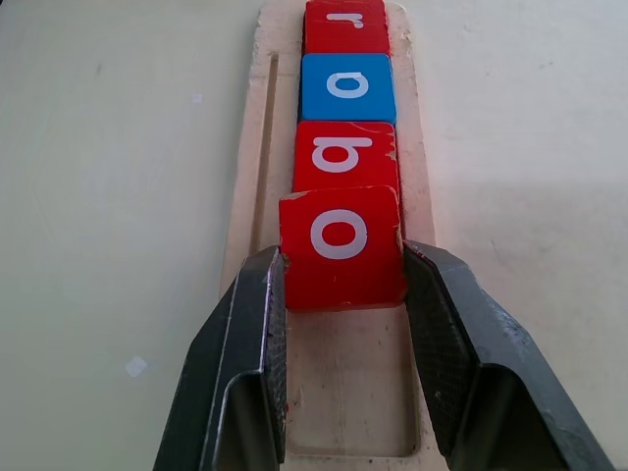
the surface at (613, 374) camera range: 0.101 m
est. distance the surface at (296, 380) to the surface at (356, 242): 0.039 m
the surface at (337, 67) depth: 0.138 m
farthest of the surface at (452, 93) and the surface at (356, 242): The surface at (452, 93)
